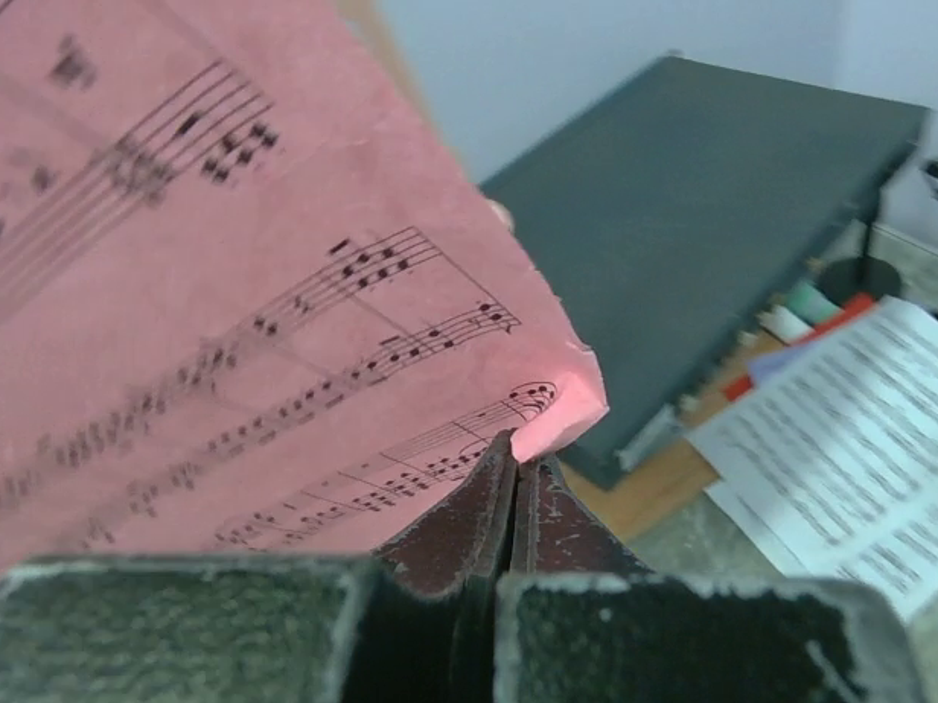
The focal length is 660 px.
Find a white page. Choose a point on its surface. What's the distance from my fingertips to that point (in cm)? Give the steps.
Where the fingertips would meet: pixel (524, 446), depth ~ 14.9 cm
White page: pixel (864, 434), depth ~ 69.1 cm
Forward = object depth - fingertip depth = 69.1 - 14.9 = 54.2 cm
Right of the fingertips ~ 33.7 cm
Down from the fingertips ~ 5.1 cm
Distance = sqrt(forward**2 + right**2 + down**2) = sqrt(54.2**2 + 33.7**2 + 5.1**2) = 64.0 cm
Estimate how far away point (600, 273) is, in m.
0.495
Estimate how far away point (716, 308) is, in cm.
44.8
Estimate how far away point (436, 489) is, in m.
0.153
